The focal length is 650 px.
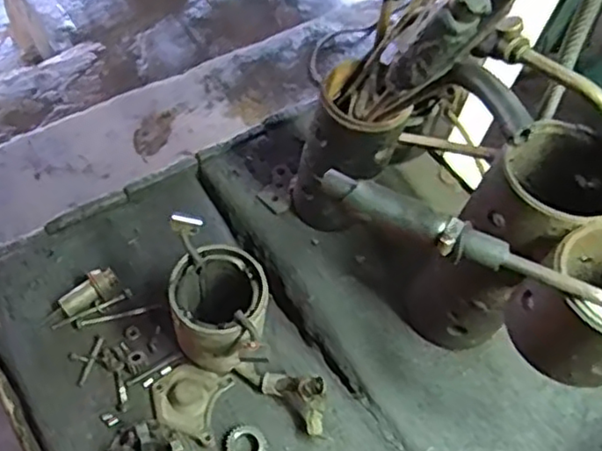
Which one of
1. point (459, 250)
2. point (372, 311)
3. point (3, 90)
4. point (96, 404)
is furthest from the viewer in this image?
point (3, 90)

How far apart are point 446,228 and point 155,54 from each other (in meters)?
2.259

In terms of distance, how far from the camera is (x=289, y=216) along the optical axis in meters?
0.722

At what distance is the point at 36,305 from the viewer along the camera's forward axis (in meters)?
0.635

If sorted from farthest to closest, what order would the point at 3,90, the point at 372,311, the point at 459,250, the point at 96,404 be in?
the point at 3,90, the point at 372,311, the point at 96,404, the point at 459,250

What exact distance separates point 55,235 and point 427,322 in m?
0.390

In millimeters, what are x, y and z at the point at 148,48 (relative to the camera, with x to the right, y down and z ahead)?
(-596, -678, 2481)

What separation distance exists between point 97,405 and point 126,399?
0.092 ft

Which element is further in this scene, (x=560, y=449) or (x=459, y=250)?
(x=560, y=449)

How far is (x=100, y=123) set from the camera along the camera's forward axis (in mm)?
1915

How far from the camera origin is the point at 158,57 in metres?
2.500

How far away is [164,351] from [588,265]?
0.370 meters

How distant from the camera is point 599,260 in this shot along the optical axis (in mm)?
500

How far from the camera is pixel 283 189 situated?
0.730m

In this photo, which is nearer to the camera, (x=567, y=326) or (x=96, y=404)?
(x=567, y=326)

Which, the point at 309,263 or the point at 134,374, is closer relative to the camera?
the point at 134,374

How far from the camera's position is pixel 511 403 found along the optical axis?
2.113ft

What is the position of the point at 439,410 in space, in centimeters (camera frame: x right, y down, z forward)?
(12.4, 17.2, 62.1)

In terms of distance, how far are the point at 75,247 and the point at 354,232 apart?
0.984ft

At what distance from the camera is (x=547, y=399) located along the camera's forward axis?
0.647m

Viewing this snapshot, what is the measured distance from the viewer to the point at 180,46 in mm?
2533

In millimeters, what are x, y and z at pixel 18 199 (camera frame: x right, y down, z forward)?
(-788, -73, 1727)

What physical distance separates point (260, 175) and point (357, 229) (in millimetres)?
128
